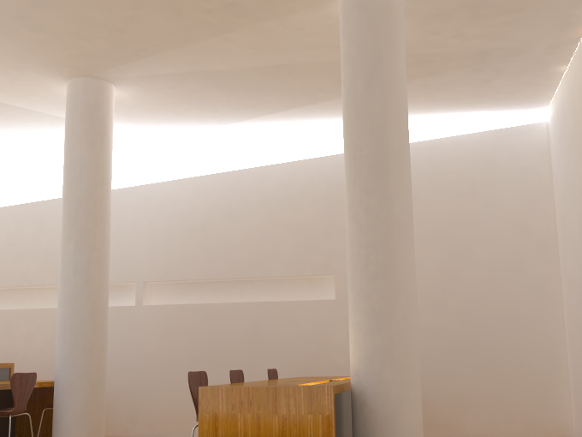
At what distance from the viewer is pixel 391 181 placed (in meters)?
4.70

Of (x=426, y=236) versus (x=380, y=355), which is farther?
(x=426, y=236)

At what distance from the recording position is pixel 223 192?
831 cm

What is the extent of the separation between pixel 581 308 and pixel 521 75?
82.0 inches

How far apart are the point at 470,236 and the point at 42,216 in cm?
477

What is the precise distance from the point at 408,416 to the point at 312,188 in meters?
3.98

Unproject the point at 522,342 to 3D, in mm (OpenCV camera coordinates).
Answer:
(2257, 1206, 7431)

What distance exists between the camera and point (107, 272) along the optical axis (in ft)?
21.6

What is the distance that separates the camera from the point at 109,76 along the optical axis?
6.72 metres

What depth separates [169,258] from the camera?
8288 mm

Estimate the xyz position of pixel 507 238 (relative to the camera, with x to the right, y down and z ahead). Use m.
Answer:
(2.17, 0.20, 7.64)

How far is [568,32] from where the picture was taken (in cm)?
579

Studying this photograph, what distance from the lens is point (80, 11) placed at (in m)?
5.49

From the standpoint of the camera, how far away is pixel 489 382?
7.42 meters

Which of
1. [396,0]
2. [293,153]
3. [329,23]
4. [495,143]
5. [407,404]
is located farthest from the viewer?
[293,153]

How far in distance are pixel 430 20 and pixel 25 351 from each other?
570 cm

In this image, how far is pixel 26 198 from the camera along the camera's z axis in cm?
890

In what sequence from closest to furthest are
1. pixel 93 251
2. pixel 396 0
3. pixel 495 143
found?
pixel 396 0, pixel 93 251, pixel 495 143

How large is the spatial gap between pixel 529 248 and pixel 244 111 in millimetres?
3152

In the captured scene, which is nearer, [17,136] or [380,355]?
[380,355]

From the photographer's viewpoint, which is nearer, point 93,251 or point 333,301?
point 93,251

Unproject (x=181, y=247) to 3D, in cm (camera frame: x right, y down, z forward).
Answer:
(-120, 31, 828)

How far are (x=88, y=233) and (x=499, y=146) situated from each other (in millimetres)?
4193
